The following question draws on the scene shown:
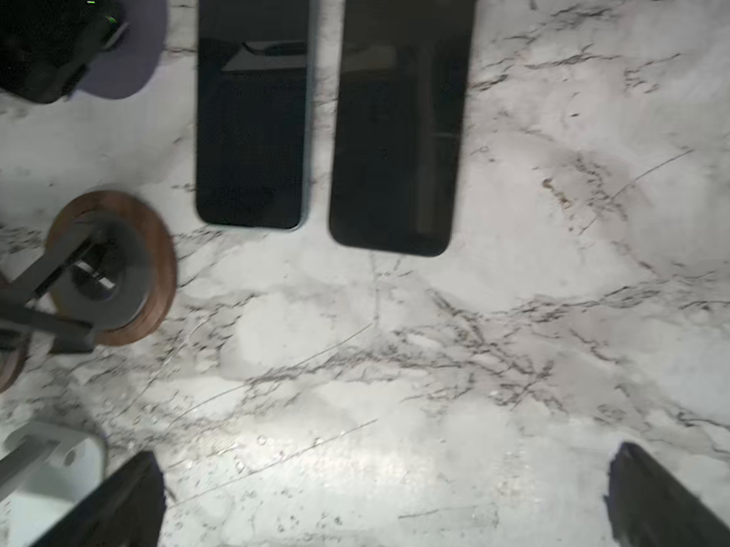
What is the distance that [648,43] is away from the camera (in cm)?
21.2

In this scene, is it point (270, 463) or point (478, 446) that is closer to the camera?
point (478, 446)

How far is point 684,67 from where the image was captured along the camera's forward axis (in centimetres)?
21.1

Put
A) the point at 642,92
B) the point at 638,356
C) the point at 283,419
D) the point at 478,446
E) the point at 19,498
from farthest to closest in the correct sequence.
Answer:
1. the point at 19,498
2. the point at 283,419
3. the point at 478,446
4. the point at 638,356
5. the point at 642,92

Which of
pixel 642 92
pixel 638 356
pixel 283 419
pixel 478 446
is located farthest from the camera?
pixel 283 419

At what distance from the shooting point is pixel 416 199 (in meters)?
0.240

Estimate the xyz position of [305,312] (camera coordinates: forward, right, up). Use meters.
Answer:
(0.269, -0.036, -0.021)

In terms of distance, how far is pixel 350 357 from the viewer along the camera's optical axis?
0.879 ft

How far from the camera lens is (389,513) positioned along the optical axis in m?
0.278

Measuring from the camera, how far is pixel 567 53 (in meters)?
0.220

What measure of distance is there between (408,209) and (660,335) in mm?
147

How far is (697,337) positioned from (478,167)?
0.140 metres

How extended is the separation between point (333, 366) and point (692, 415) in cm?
19.6

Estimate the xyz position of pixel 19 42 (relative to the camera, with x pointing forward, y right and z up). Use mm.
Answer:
(203, -165, 104)

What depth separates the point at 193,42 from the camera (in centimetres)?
25.6

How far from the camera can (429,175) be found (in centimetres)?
23.6

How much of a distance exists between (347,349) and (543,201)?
0.449ft

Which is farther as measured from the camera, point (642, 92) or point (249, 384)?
point (249, 384)

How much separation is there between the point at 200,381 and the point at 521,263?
8.22 inches

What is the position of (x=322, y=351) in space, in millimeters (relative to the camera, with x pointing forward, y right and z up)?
(270, -26, -42)

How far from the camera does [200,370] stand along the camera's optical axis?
0.288 meters

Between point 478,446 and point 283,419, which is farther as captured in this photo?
point 283,419

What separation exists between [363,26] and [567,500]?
272 millimetres
